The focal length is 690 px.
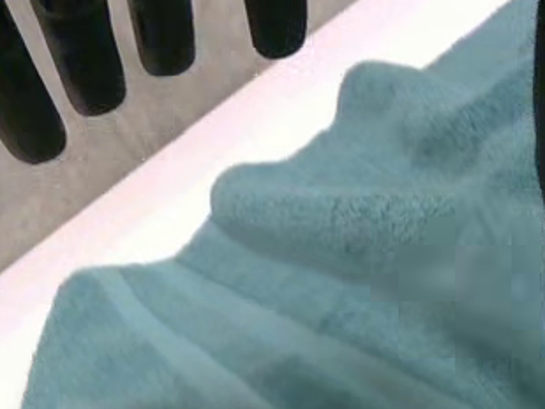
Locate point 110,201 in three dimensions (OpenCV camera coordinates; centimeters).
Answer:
(-15.3, -0.1, 66.2)

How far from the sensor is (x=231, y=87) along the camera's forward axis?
74.4 centimetres

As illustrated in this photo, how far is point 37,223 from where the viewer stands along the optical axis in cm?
66.8

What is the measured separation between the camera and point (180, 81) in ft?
2.359

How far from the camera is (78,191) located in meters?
0.683

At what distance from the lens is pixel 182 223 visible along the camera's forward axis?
0.551 metres

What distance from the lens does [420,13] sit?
68.8 cm

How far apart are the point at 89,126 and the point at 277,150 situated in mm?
212

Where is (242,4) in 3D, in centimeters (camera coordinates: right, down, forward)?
(-3.0, -20.4, 73.8)

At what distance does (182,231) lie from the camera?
1.769ft

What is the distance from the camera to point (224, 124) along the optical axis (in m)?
0.686

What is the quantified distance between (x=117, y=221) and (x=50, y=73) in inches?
6.19

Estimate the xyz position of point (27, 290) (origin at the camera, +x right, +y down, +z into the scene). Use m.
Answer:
(-0.206, 0.072, 0.580)

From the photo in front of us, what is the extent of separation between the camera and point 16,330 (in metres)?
0.514
